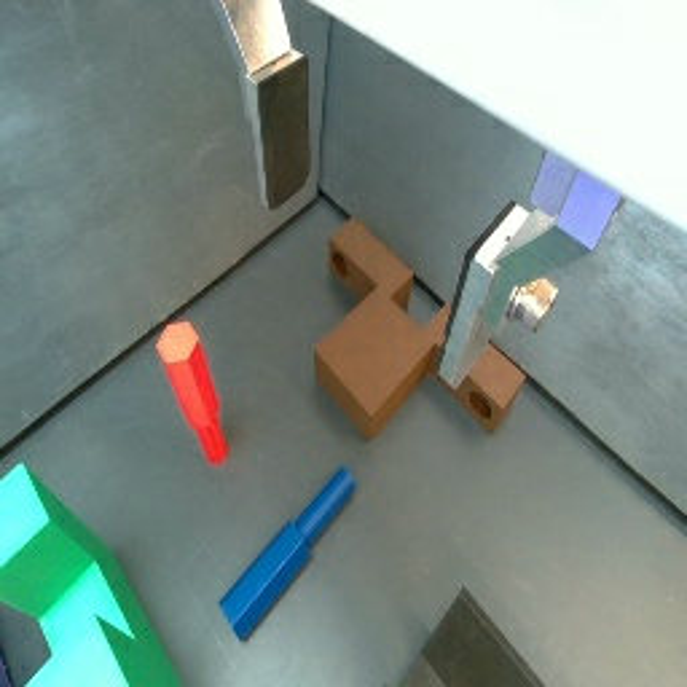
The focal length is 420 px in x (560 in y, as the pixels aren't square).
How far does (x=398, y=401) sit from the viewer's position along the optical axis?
0.313 m

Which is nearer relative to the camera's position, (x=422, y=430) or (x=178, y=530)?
(x=178, y=530)

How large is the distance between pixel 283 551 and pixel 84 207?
24.3cm

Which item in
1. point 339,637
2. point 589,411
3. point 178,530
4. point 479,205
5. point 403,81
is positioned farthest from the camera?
point 403,81

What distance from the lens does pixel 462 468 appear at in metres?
0.301

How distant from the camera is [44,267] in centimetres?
30.6

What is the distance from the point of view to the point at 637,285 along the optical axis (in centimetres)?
28.7

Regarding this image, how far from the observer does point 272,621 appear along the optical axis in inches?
10.00

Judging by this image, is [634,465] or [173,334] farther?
[634,465]

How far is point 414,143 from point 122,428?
0.297 meters

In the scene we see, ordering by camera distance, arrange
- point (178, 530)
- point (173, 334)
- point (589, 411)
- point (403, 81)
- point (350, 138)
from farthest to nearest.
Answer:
1. point (350, 138)
2. point (403, 81)
3. point (589, 411)
4. point (178, 530)
5. point (173, 334)

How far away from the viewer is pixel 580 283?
1.012 feet

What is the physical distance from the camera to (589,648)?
0.813ft

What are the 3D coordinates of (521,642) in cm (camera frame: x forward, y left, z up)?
(24.9, -11.2, -13.3)

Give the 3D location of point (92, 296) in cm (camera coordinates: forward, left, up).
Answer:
(32.3, 18.8, 2.9)

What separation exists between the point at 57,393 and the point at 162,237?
120mm

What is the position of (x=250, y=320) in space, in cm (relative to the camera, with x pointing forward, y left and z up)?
(36.2, 7.3, 1.7)

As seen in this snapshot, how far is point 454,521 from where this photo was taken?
28.3 cm

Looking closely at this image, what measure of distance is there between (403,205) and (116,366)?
267 mm

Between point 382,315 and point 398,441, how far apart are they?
0.073 m

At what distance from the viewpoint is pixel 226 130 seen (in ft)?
1.219

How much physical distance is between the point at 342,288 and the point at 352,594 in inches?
7.70

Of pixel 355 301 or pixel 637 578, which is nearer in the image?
pixel 637 578
